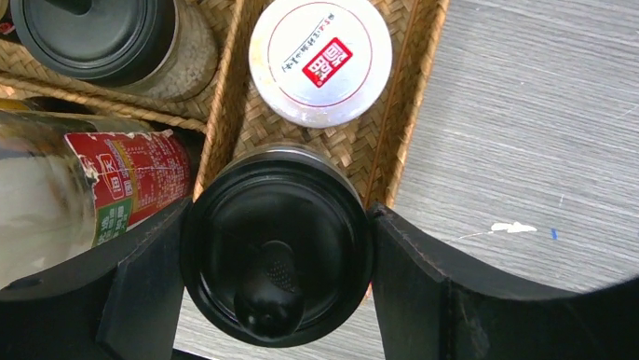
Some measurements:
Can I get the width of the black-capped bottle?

Approximately 0.060 metres

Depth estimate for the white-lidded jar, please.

Approximately 0.171 metres

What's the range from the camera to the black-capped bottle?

Approximately 0.120 metres

